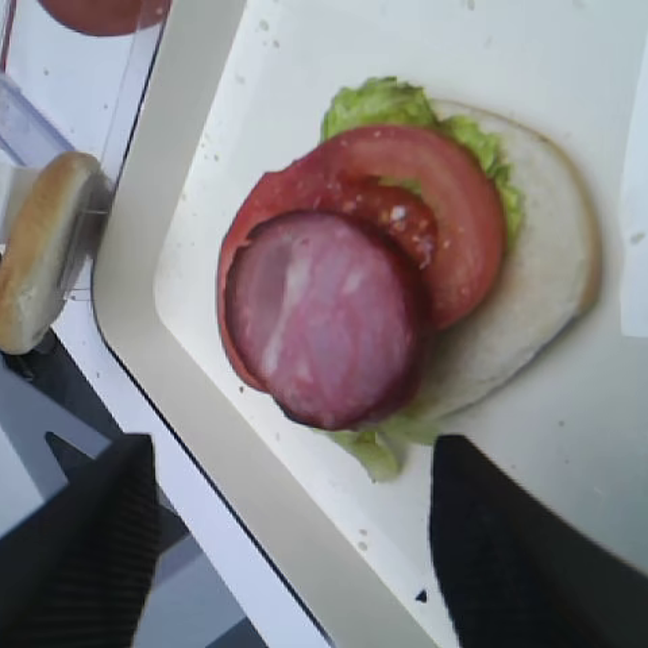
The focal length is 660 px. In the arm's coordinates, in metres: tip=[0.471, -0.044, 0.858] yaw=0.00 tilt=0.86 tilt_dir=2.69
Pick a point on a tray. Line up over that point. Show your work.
Tray: at (578, 425)
Where the gripper would land: (514, 420)
Error right in the image ≈ 0.016 m
Error up in the image ≈ 0.002 m
Image right, in the arm's axes = (cos(yaw), sin(yaw)) = (cos(0.00), sin(0.00)) = (1.000, 0.000)
Image up, in the arm's axes = (-sin(yaw), cos(yaw)) = (0.000, 1.000)
Move = error right · image right + error up · image up = 0.016 · (1.000, 0.000) + 0.002 · (0.000, 1.000) = (0.016, 0.002) m
Goal = tip + move = (0.471, -0.044) + (0.016, 0.002) = (0.487, -0.042) m
Distance to move = √(0.016² + 0.002²) = 0.016 m
Lined up before moving (within 0.02 m)? 0.016 < 0.02, so yes
